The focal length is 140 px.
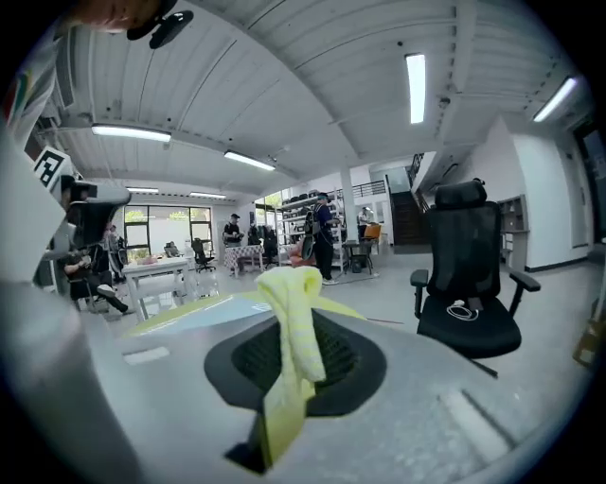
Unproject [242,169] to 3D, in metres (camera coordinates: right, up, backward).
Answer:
(-1.494, 1.830, -3.489)

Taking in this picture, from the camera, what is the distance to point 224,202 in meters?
5.31

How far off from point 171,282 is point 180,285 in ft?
0.66

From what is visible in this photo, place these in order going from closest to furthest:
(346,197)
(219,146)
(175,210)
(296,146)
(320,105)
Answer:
1. (320,105)
2. (219,146)
3. (296,146)
4. (346,197)
5. (175,210)

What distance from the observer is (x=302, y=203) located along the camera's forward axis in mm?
3880

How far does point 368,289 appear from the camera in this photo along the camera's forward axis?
209.5cm

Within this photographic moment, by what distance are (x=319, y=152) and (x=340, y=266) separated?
9.152 feet

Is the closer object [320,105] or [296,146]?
[320,105]

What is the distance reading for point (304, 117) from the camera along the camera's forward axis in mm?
1964

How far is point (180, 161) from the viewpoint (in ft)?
8.12

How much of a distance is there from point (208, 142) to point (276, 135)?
1292 mm

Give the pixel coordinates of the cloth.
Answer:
[294, 327]

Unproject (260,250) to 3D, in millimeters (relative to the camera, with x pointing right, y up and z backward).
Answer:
(-1009, -351, -3738)

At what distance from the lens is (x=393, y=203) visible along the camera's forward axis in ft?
15.73

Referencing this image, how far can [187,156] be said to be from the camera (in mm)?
2404

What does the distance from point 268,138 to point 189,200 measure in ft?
13.76

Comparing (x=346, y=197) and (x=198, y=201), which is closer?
(x=346, y=197)

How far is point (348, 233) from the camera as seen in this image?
3470 millimetres

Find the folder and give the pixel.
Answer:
[204, 315]
